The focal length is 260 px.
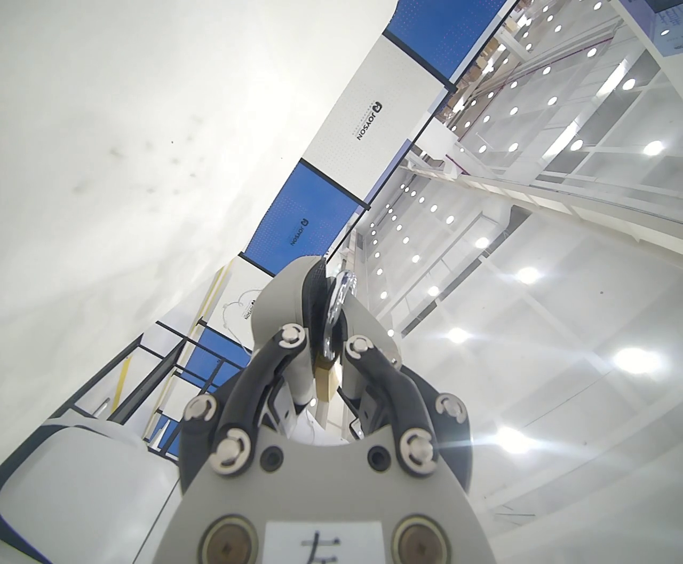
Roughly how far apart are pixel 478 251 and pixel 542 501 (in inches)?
209.31

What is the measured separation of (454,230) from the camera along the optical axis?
307.12 inches

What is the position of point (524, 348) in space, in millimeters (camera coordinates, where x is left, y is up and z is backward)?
(-3689, -1292, -4789)

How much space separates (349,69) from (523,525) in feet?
21.13

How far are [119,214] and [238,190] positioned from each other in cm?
19.1

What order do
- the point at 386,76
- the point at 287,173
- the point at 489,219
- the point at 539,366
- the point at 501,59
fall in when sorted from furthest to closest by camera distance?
the point at 501,59, the point at 489,219, the point at 539,366, the point at 386,76, the point at 287,173

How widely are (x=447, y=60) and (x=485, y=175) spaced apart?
19.405 ft

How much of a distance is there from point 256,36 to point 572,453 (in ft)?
18.89

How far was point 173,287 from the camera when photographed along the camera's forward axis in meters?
0.34

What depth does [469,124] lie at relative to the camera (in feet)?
27.74

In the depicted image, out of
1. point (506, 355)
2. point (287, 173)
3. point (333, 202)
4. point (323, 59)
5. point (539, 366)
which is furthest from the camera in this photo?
point (506, 355)

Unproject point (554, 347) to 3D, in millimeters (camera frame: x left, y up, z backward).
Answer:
(-3877, -1155, -4291)

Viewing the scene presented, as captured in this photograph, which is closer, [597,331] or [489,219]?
[597,331]

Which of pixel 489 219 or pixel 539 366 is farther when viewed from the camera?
pixel 489 219

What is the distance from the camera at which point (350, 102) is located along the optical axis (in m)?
2.44

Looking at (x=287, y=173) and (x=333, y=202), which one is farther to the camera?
(x=333, y=202)

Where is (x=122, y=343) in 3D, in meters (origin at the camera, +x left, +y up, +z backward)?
(0.259, -0.075, -0.301)

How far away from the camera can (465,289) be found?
6629 mm

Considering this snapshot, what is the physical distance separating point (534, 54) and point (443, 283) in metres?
6.70

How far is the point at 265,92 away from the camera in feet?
0.71

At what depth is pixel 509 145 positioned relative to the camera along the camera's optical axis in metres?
6.40

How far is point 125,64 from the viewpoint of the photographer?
0.09 meters

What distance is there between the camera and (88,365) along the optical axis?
9.83 inches
